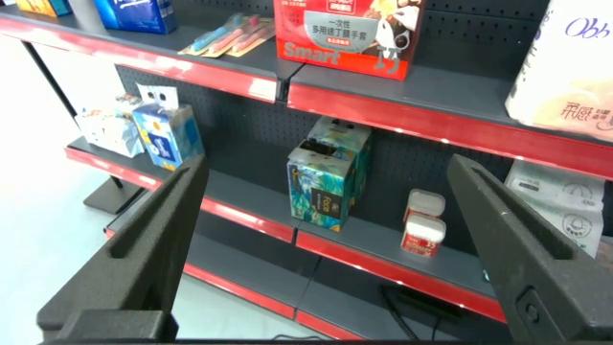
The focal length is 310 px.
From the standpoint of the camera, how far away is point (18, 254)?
1.132 metres

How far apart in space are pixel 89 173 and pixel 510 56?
1.625m

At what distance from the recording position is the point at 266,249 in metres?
1.080

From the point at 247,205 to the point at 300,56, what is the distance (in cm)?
40.8

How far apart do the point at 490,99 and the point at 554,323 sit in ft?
1.559

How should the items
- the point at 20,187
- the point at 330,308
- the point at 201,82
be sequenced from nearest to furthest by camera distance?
the point at 201,82
the point at 330,308
the point at 20,187

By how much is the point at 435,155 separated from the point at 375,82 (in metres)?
0.345

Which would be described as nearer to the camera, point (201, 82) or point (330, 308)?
point (201, 82)

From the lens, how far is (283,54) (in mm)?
560

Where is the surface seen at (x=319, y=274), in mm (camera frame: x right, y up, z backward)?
(42, -319, -1027)

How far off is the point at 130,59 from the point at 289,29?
0.324m

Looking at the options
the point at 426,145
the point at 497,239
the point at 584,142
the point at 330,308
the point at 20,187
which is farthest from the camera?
the point at 20,187

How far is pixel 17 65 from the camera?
6.114 ft

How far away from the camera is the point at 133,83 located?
1.028 metres

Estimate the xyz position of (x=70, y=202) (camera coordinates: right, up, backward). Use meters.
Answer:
(-0.985, -0.110, -1.310)

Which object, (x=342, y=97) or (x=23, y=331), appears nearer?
(x=342, y=97)

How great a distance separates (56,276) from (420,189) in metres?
1.227

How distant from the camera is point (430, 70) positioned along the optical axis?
21.17 inches

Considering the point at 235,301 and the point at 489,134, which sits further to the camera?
the point at 235,301

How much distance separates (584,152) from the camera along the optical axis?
39.8 centimetres

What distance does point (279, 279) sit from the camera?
100.8cm

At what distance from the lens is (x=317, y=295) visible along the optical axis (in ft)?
3.214

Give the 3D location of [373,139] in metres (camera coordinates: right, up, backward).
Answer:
(0.165, 0.092, -0.784)
